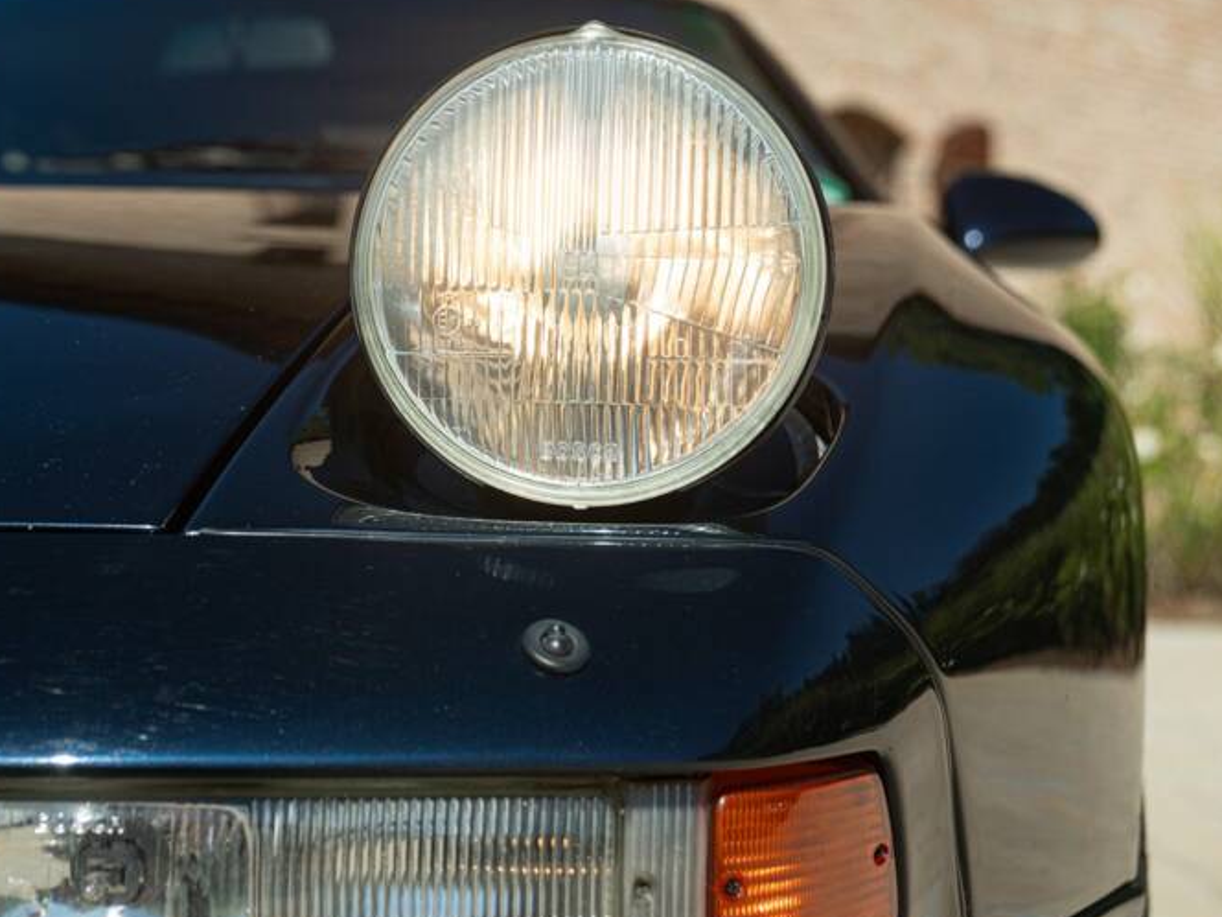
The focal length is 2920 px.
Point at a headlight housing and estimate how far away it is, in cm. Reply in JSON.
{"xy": [589, 271], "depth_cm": 111.8}
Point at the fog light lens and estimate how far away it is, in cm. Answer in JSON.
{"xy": [218, 897], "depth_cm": 102.4}
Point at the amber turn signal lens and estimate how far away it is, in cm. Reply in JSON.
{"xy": [799, 875], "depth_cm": 104.8}
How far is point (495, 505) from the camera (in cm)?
110.0
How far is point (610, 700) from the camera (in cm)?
103.0
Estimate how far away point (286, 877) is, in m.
1.023
